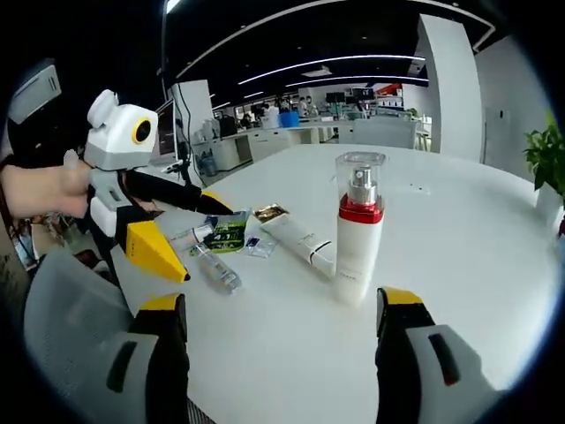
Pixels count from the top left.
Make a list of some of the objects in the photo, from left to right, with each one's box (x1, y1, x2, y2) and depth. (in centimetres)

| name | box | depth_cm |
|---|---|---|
| computer monitor | [152, 100, 177, 163] | 59.3 |
| small white tube | [169, 223, 214, 255] | 33.5 |
| clear plastic bottle | [194, 243, 241, 294] | 23.6 |
| green packet | [204, 209, 252, 254] | 36.6 |
| small white tube | [260, 213, 335, 278] | 24.4 |
| blue bin | [279, 111, 299, 128] | 266.2 |
| computer monitor | [326, 92, 345, 103] | 434.2 |
| white red pump bottle | [334, 152, 385, 307] | 13.7 |
| computer monitor | [352, 88, 375, 101] | 384.5 |

